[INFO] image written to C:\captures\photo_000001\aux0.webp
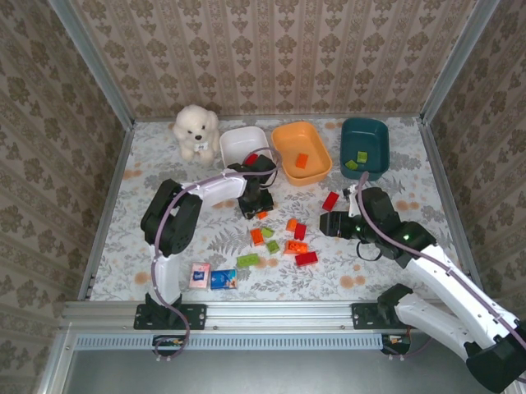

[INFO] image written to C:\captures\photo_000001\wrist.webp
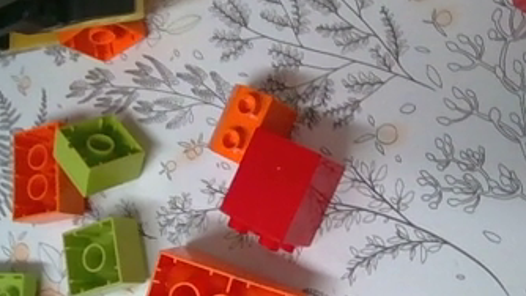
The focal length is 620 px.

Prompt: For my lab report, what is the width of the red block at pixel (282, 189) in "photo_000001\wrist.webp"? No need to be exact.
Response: ~41 mm

